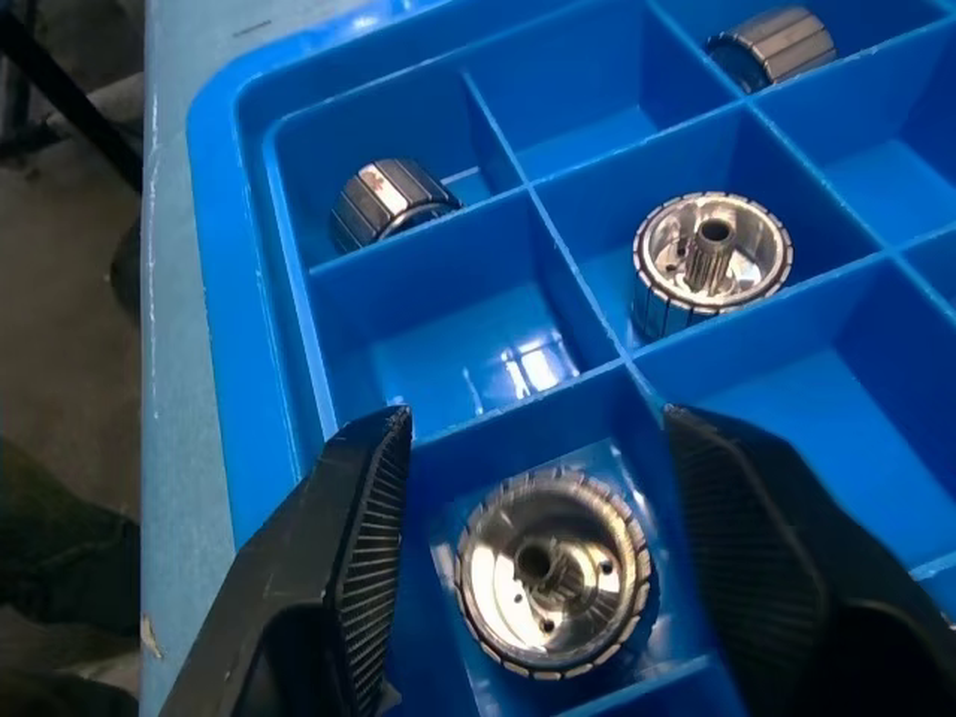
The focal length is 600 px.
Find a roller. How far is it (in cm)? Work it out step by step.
Position in the image: (554, 577)
Edge pixels: (497, 491), (608, 658)
Size in pixels = √((608 - 497)² + (658 - 491)²) = 201 px
Real size ≈ 3.4 cm
Depth = focal length · real size / size in pixels = 600 · 3.4 / 201 = 10.1 cm
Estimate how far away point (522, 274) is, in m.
0.155
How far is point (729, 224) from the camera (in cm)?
13.1
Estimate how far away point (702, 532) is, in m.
0.087
